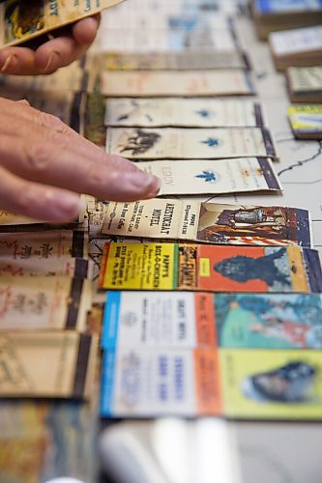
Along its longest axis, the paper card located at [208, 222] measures 10.3 centimetres.
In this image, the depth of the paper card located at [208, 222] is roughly 47.7 centimetres.
